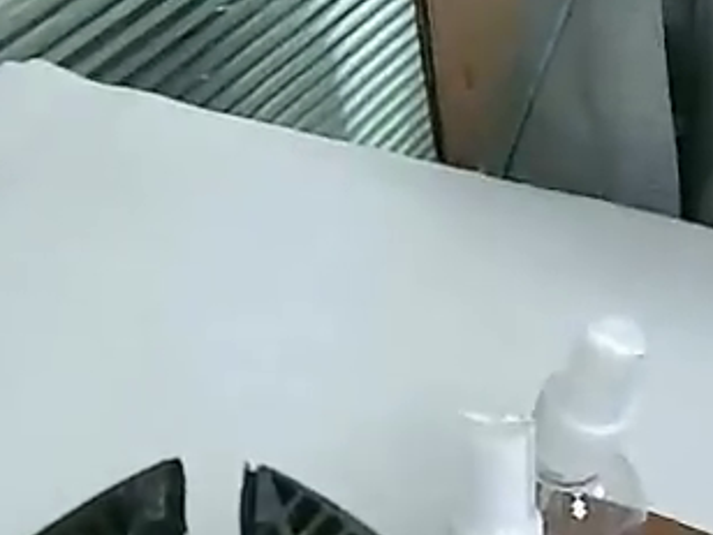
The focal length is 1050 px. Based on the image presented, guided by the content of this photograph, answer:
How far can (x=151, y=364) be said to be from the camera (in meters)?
0.475

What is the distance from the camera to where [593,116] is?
495mm

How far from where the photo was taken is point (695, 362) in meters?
0.444

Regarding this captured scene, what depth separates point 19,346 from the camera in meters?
0.494

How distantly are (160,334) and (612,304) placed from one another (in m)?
0.202

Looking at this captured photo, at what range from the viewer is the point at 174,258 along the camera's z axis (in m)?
0.528

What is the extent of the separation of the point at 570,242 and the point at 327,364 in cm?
12.9

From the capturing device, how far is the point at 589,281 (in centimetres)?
48.4

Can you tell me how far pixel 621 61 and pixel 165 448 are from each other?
25.6 cm

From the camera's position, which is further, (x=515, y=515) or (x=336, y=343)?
(x=336, y=343)

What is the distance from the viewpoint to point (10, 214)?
57.8cm

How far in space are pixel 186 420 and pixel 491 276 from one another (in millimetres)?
154

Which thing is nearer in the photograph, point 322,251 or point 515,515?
point 515,515

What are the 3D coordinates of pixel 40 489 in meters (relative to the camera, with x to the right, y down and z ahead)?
(-0.132, 0.093, 0.427)

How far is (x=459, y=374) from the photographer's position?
0.454 metres

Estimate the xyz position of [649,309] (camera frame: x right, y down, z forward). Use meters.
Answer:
(0.123, 0.018, 0.467)

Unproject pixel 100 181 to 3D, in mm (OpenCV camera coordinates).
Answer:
(-145, -49, 589)

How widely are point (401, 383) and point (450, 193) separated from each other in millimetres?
124

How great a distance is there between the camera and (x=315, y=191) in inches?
21.80

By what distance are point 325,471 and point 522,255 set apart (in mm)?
146
